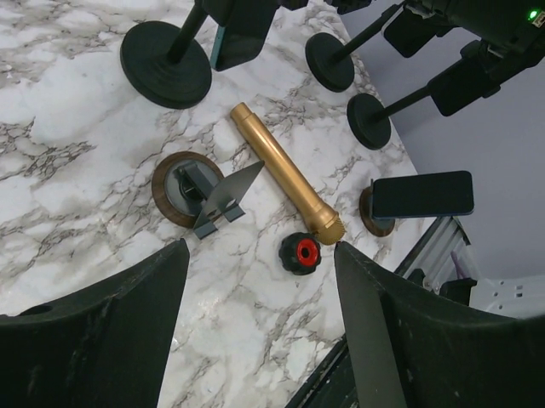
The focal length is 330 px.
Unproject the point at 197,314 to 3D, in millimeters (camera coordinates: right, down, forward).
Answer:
(-86, 120, 374)

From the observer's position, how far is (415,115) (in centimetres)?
71.0

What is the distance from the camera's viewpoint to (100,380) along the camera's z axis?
0.08 metres

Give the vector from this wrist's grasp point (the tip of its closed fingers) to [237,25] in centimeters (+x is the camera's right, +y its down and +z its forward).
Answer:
(-2.4, -16.7, 12.0)

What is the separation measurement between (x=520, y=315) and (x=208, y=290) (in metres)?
0.37

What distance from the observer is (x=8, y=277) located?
0.28m

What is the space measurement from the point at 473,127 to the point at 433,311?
2.309ft

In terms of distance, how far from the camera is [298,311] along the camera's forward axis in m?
0.46

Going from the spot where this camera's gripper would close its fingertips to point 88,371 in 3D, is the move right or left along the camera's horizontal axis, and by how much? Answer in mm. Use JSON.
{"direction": "left", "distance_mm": 34}

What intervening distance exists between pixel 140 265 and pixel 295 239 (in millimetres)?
342

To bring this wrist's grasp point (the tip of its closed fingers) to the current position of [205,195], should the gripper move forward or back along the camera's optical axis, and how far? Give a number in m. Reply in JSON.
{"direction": "forward", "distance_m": 0.220}

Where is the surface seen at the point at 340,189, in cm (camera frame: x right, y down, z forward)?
(10.9, -3.2, 55.9)

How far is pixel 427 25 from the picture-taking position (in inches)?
17.75

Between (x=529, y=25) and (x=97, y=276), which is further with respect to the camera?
(x=97, y=276)

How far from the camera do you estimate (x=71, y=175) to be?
1.086 feet

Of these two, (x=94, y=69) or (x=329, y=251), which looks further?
(x=329, y=251)

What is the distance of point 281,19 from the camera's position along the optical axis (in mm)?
568

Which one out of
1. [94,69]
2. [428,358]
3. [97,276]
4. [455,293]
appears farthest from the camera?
[455,293]

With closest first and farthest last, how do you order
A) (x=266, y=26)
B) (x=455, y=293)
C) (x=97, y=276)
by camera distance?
(x=266, y=26) < (x=97, y=276) < (x=455, y=293)

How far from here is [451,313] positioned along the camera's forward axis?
0.07 metres

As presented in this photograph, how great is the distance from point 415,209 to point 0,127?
20.40 inches

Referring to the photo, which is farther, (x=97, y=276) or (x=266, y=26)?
(x=97, y=276)

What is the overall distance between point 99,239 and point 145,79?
189 millimetres

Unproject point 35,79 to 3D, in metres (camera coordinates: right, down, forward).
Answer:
(-0.240, -0.129, 0.330)

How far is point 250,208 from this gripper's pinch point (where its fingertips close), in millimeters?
299

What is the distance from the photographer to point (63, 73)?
34.7 centimetres

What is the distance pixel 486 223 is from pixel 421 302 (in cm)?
77.4
